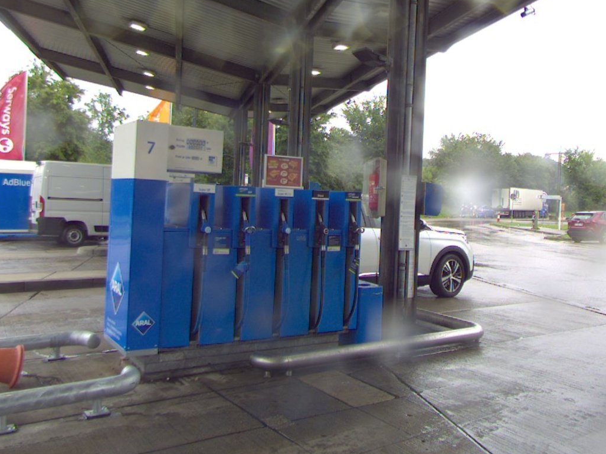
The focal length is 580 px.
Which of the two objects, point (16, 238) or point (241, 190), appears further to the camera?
point (16, 238)

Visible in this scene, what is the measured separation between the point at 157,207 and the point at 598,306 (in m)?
6.69

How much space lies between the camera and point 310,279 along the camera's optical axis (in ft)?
18.4

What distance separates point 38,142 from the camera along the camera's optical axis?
40.1m

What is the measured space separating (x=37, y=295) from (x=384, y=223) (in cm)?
522

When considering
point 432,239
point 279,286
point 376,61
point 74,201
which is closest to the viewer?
point 279,286

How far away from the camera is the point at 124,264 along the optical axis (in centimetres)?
455

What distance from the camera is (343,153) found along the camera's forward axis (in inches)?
2359

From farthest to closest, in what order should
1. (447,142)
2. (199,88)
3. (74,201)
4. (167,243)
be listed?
(447,142) > (199,88) > (74,201) > (167,243)

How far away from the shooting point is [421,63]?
6.50m

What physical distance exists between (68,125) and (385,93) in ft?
129

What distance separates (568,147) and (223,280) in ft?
268

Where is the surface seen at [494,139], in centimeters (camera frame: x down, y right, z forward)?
(-1148, 2611, 7884)

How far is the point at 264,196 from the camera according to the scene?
17.6 ft

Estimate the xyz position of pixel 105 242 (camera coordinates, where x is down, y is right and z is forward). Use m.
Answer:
(0.11, -1.52, 4.48)

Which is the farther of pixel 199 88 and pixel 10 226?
pixel 199 88

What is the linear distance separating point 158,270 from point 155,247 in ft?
0.59

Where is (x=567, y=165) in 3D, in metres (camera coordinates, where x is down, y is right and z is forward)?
(-7.92, 35.51, 77.71)

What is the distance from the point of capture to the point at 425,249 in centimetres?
906

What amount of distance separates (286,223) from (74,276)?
507cm

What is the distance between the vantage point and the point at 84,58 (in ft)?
65.9

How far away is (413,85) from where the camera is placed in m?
6.47
